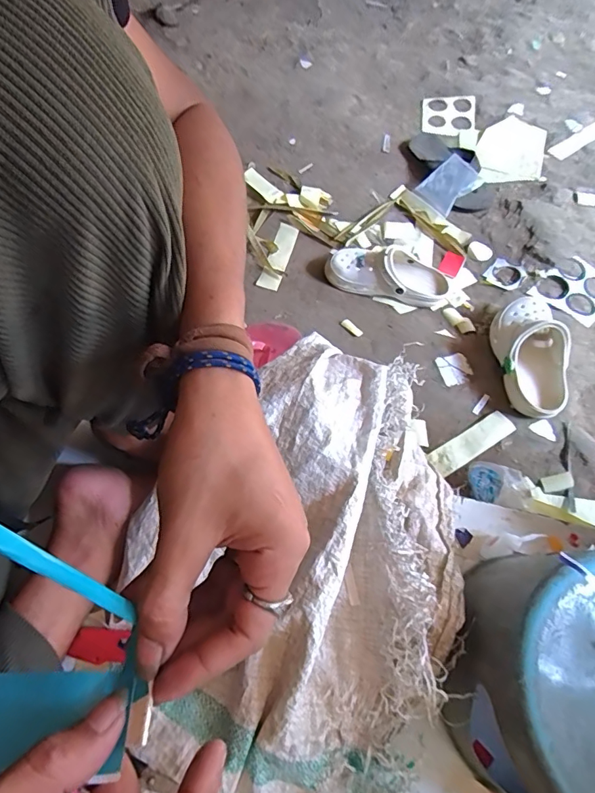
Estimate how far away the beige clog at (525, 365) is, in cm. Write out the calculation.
Opposite edges: (516, 299), (555, 415)
Real size ~ 21.6 cm
Size in the image = sqrt((555 - 516)**2 + (415 - 299)**2) = 122 px
Focal length ~ 450 px
Depth = focal length * real size / size in the image = 450 * 21.6 / 122 = 79.7 cm
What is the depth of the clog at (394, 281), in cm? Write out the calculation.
Opposite edges: (326, 260), (449, 286)
Real size ~ 25.1 cm
Size in the image = sqrt((449 - 326)**2 + (286 - 260)**2) = 126 px
Depth = focal length * real size / size in the image = 450 * 25.1 / 126 = 89.6 cm
